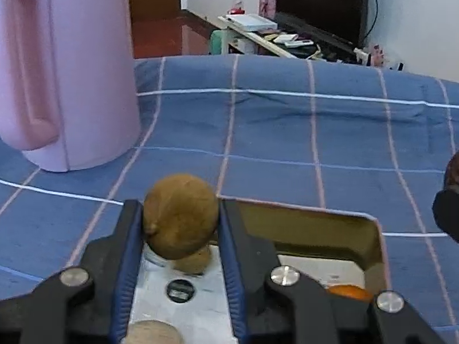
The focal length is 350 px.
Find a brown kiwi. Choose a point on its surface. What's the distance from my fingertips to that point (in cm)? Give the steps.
Where the fingertips would meet: pixel (179, 213), depth ≈ 13.1 cm
Brown kiwi: pixel (181, 214), depth ≈ 10.7 cm
Ahead = object depth - fingertip depth = 10.7 - 13.1 = -2.4 cm
Right of the fingertips ≈ 0.1 cm
Down from the fingertips ≈ -0.6 cm
Total distance = sqrt(ahead^2 + right^2 + down^2) = sqrt((-2.4)^2 + 0.1^2 + (-0.6)^2) = 2.5 cm
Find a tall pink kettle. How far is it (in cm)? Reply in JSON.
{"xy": [61, 50], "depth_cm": 27.3}
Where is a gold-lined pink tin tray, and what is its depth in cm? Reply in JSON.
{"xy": [310, 225], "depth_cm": 21.0}
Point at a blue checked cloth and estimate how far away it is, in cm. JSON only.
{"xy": [304, 131], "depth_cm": 35.5}
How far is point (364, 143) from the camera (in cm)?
33.4
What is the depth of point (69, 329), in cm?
6.3
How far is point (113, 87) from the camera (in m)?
0.323
